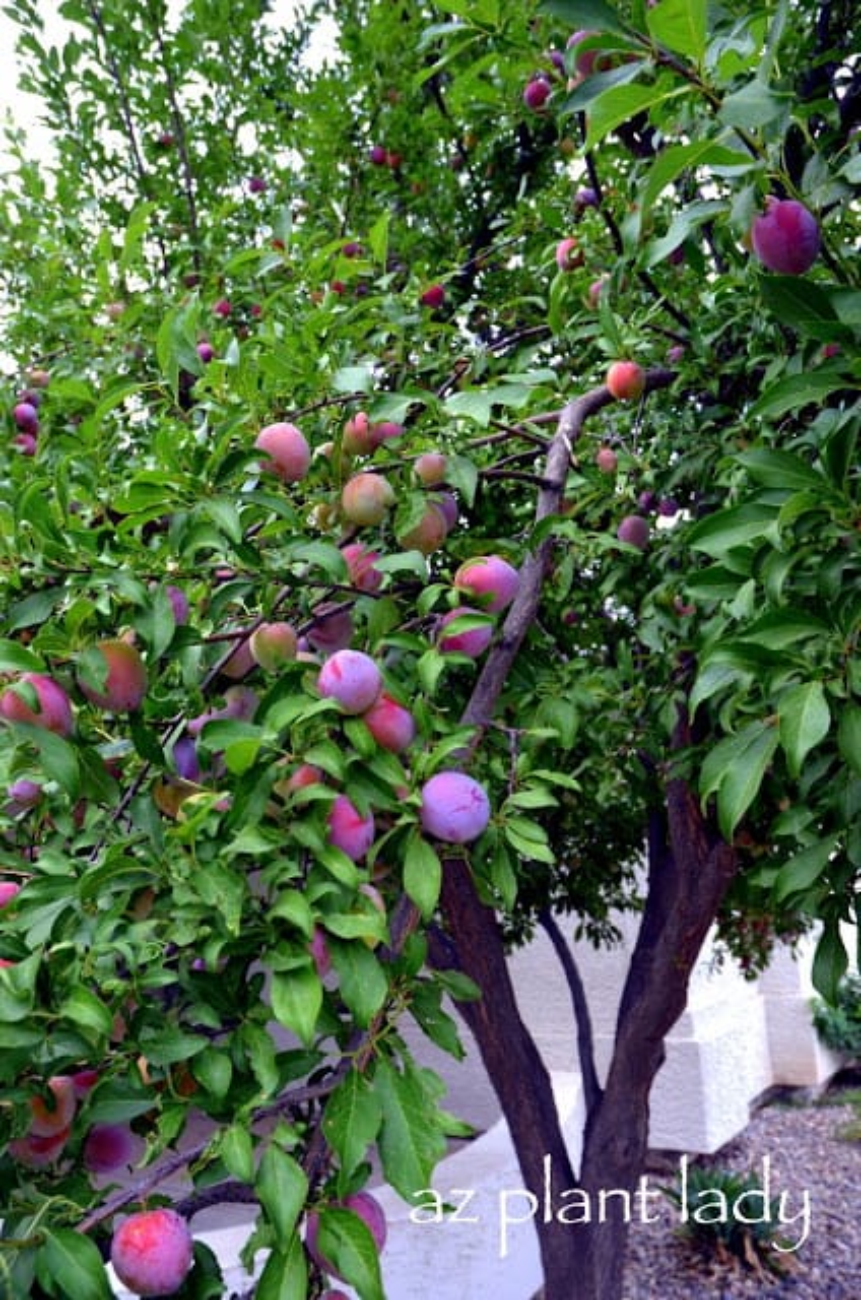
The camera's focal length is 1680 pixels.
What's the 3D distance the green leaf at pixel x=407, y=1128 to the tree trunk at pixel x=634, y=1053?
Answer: 104.9 cm
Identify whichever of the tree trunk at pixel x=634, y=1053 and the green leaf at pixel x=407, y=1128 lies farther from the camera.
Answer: The tree trunk
